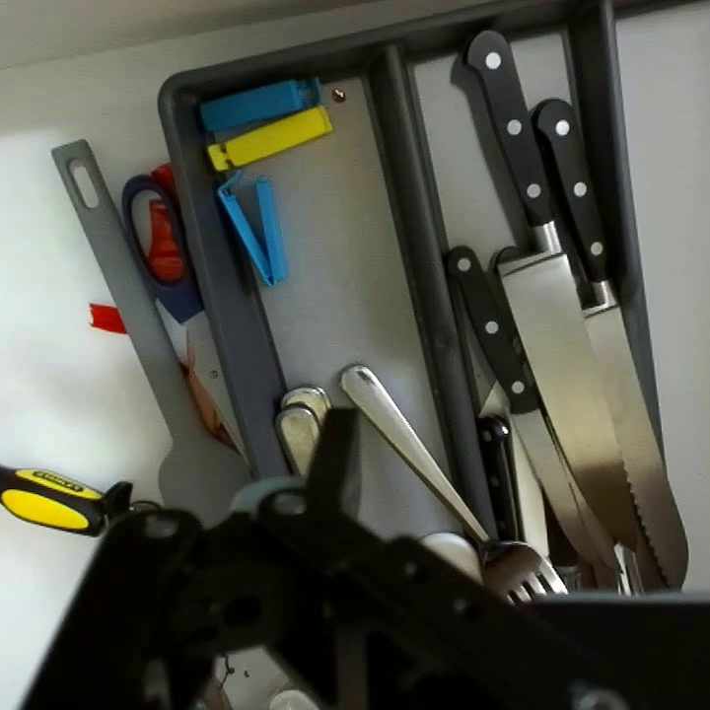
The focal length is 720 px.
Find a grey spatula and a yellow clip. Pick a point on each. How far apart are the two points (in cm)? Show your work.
Grey spatula: at (118, 287), depth ~ 39.2 cm
Yellow clip: at (271, 139), depth ~ 37.3 cm
Difference in the image plane ~ 11.4 cm
Depth difference = 39.2 - 37.3 = 1.9 cm
Total distance = sqrt(difference in the image plane**2 + depth difference**2) = sqrt(11.4**2 + 1.9**2) = 11.6 cm
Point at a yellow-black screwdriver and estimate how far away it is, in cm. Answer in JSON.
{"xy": [45, 498], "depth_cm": 41.3}
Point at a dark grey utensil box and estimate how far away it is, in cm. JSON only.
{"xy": [409, 198], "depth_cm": 37.8}
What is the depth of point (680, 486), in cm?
46.3
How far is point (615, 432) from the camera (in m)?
0.43
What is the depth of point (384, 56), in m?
0.35
